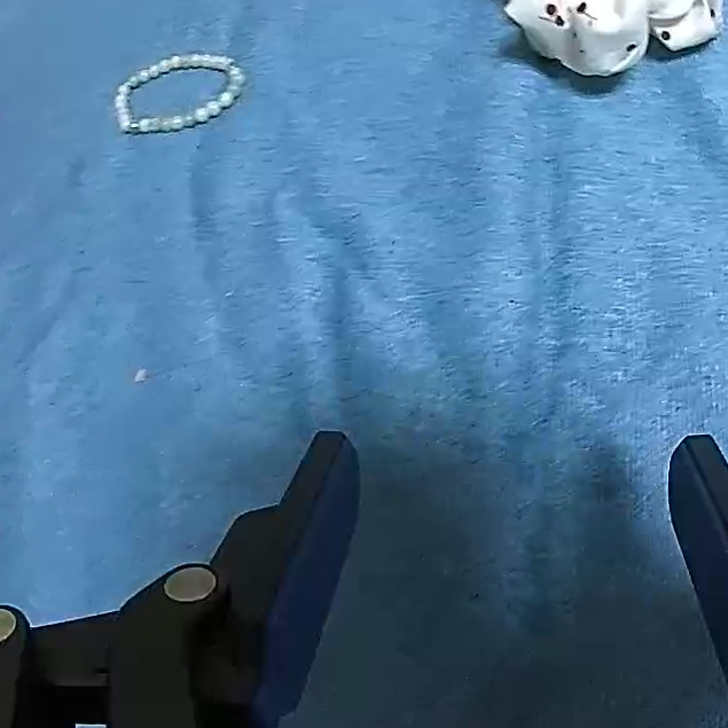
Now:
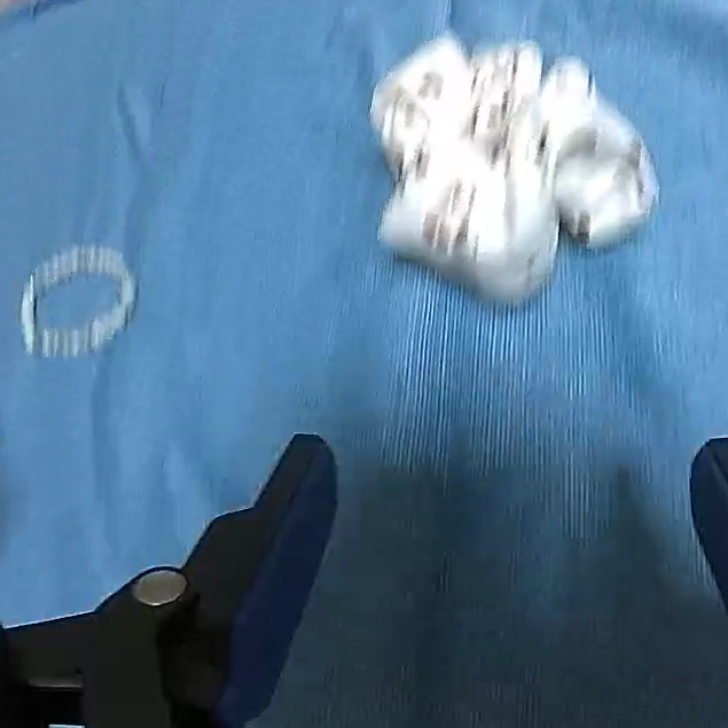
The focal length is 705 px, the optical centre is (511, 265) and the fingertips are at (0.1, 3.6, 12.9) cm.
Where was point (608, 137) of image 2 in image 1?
out of view
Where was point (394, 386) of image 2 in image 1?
[503, 140]
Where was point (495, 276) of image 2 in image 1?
[602, 55]
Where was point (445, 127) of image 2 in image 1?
out of view
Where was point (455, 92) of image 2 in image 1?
out of view
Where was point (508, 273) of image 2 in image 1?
[613, 53]
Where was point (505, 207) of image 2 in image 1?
out of view
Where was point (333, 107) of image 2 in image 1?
out of view
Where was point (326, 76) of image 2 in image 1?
out of view
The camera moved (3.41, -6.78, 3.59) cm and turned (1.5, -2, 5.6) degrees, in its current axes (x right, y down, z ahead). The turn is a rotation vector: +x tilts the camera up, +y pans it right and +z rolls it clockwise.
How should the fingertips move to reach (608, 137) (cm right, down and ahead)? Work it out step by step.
In image 1: out of view, so can't triangulate
Estimated depth ~ 17.6 cm
Right of the camera = (x - centre x) * depth / focal length = (608 - 511) * 17.6 / 705 = 2.4 cm
Down from the camera = (y - centre y) * depth / focal length = (137 - 265) * 17.6 / 705 = -3.2 cm
From the fingertips = (right, down, depth) - fingertips = (2.4, -3.2, 17.6) - (0.1, 3.6, 12.9) = (2.3, -6.8, 4.7) cm
If I closed now, would that point be between the fingertips? no
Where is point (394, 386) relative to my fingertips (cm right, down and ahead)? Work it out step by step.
In image 1: (503, 140)
Lens distortion: small
Corrected for the turn = (503, 140) rotated by (-1.5, 2, -5.6) degrees = (516, 159)
Disparity in y = 159 - 386 = -227 px
Pixels from centre = 159 - 265 = -106 px
Depth = (focal length * move down - pixels from centre * move ahead) / disparity = (705 * (-6.78) - (-106) * 3.59) / (-227) = (-4779.9 - (-380.54)) / (-227) = -4399.36 / (-227) = 19.4 cm
Right of the camera = (x - centre x) * depth / focal length = (394 - 511) * 19.4 / 705 = -3.2 cm
Down from the camera = (y - centre y) * depth / focal length = (386 - 265) * 19.4 / 705 = 3.3 cm
From the fingertips = (right, down, depth) - fingertips = (-3.2, 3.3, 19.4) - (0.1, 3.6, 12.9) = (-3.3, -0.3, 6.5) cm
If I closed now, would that point be between the fingertips? no
